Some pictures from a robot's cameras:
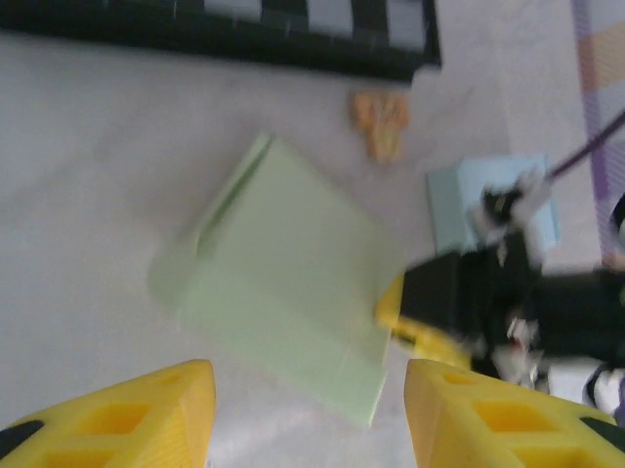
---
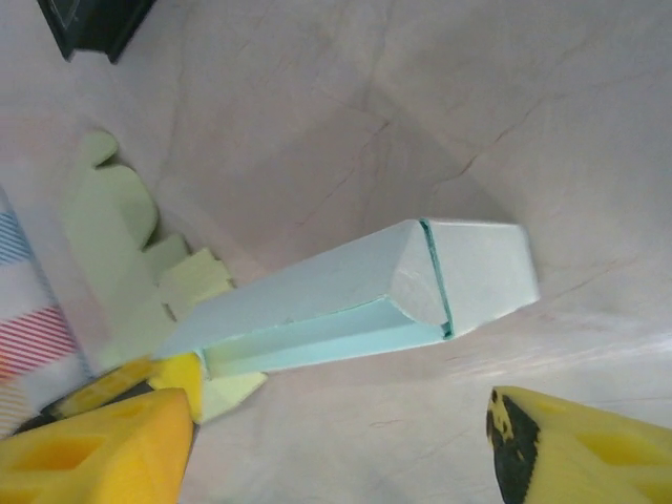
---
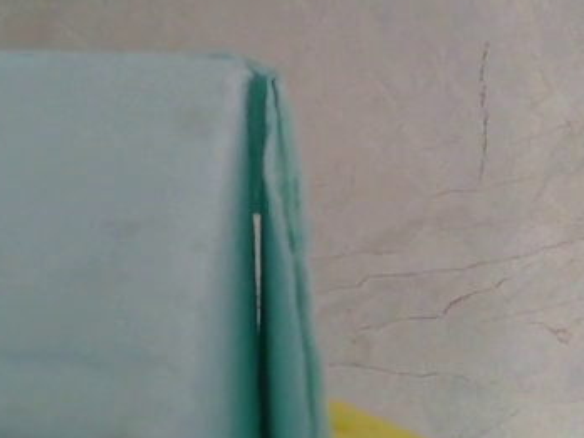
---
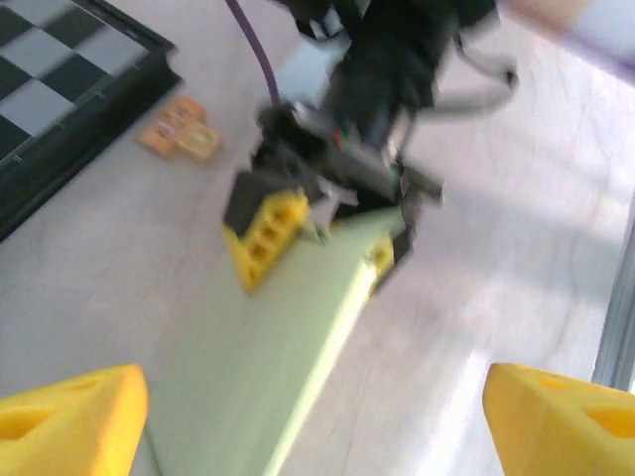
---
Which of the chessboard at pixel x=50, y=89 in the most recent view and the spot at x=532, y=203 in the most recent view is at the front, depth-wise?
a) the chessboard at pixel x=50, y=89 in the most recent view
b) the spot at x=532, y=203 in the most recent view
a)
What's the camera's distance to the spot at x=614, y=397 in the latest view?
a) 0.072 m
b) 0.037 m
a)
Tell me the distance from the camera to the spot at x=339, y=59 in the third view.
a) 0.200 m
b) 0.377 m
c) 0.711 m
a)
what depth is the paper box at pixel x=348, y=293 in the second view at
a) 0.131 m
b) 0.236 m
a)
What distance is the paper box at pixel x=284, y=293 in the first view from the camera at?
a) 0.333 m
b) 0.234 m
b)
